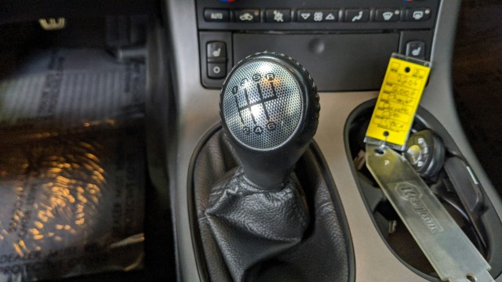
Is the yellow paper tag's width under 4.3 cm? Yes
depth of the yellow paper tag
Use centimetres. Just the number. 50.4
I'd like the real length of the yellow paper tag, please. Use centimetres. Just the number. 6.2
